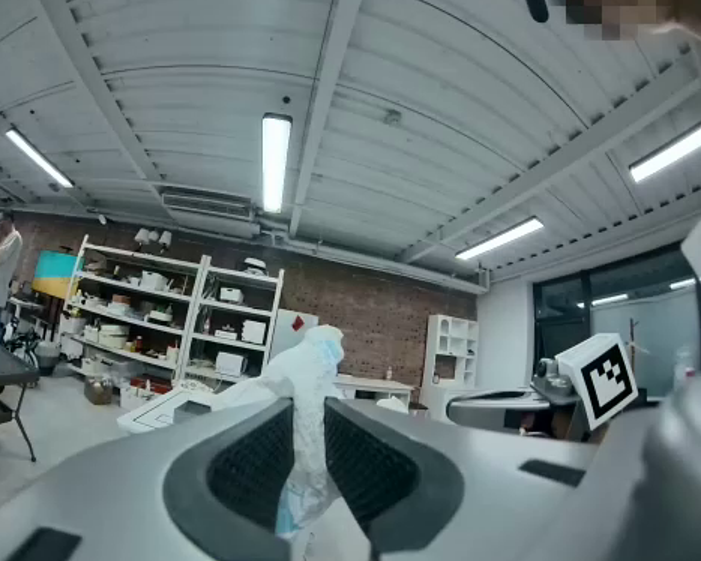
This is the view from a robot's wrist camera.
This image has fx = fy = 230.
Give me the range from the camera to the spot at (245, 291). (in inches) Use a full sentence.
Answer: In this image, the depth of the spot at (245, 291) is roughly 120.3 inches.
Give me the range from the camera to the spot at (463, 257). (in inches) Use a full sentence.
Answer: In this image, the depth of the spot at (463, 257) is roughly 116.6 inches.
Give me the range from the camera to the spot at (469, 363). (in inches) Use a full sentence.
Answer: In this image, the depth of the spot at (469, 363) is roughly 149.6 inches.
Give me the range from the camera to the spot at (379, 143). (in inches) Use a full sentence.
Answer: In this image, the depth of the spot at (379, 143) is roughly 72.6 inches.
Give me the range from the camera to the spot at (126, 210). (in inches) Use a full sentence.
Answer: In this image, the depth of the spot at (126, 210) is roughly 103.4 inches.
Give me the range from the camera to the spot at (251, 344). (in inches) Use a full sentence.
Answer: In this image, the depth of the spot at (251, 344) is roughly 94.6 inches.
